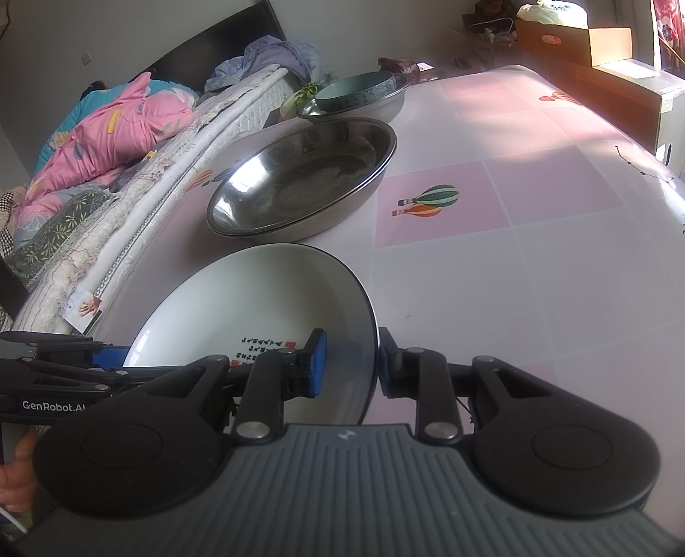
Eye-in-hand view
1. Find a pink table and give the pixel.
(x=513, y=279)
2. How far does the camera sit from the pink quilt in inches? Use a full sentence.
The distance from the camera to the pink quilt comes out to 25.7 inches.
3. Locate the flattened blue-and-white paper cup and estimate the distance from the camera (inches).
I can't find the flattened blue-and-white paper cup in this picture.
